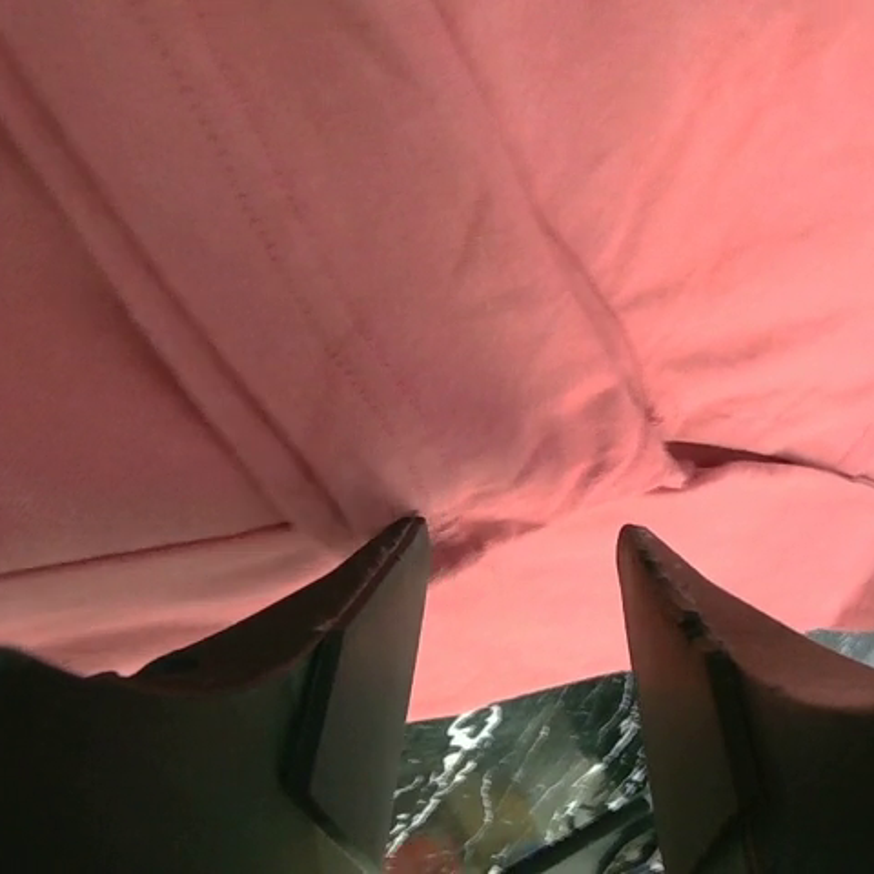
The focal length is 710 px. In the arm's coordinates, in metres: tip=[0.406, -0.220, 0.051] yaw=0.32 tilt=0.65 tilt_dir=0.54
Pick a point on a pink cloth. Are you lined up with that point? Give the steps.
Pink cloth: pixel (306, 272)
Where the gripper would land if lowered straight down: (481, 492)
Offset right in the picture ≈ -0.026 m
Offset up in the picture ≈ 0.059 m
Picture right, in the arm's axes = (cos(yaw), sin(yaw)) = (cos(0.32), sin(0.32)) = (0.949, 0.315)
Picture up, in the arm's axes = (-sin(yaw), cos(yaw)) = (-0.315, 0.949)
Move = offset right * picture right + offset up * picture up = -0.026 * (0.949, 0.315) + 0.059 * (-0.315, 0.949) = (-0.043, 0.048) m
Goal = tip + move = (0.406, -0.220) + (-0.043, 0.048) = (0.363, -0.172) m
Distance to move = sqrt((-0.043)^2 + 0.048^2) = 0.064 m
Lined up (within 0.02 m)? 0.064 >= 0.02, so no
